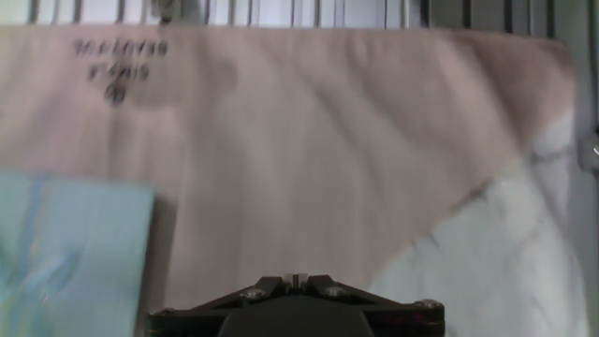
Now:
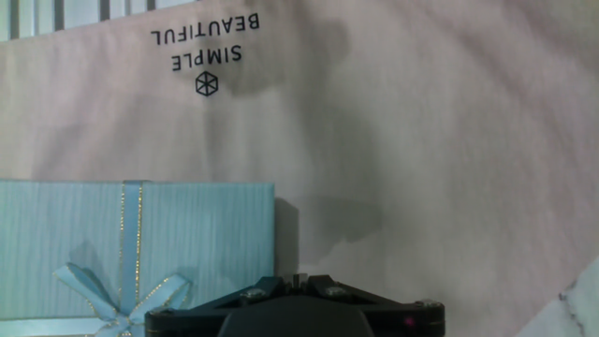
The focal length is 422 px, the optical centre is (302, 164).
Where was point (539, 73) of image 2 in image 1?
[368, 126]
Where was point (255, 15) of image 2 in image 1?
[164, 44]
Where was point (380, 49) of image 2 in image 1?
[259, 89]
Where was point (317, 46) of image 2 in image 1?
[211, 78]
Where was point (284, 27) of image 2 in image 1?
[186, 58]
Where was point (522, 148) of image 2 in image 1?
[349, 178]
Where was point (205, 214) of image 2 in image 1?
[96, 203]
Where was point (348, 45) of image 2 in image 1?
[235, 82]
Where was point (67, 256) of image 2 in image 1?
out of view
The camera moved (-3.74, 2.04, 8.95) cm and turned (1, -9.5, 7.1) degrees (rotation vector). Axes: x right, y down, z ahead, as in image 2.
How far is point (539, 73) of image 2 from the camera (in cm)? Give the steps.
Match in image 1: (368, 126)
Lens distortion: small
Corrected for the turn = (368, 126) rotated by (-1, 9.5, -7.1) degrees = (437, 119)
Disparity in x = 437 - 539 = -102 px
Pixels from centre = 437 - 302 = 135 px
Depth = (focal length * move right - pixels from centre * move ahead) / disparity = (422 * (-3.74) - 135 * 8.95) / (-102) = (-1578.28 - 1208.25) / (-102) = -2786.53 / (-102) = 27.3 cm
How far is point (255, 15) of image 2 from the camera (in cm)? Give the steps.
Match in image 1: (164, 44)
Lens distortion: small
Corrected for the turn = (164, 44) rotated by (-1, 9.5, -7.1) degrees = (226, 70)
Disparity in y = 70 - 15 = 55 px
Pixels from centre = 70 - 164 = -94 px
Depth = (focal length * move down - pixels from centre * move ahead) / disparity = (422 * 2.04 - (-94) * 8.95) / 55 = (860.88 - (-841.3)) / 55 = 1702.18 / 55 = 30.9 cm
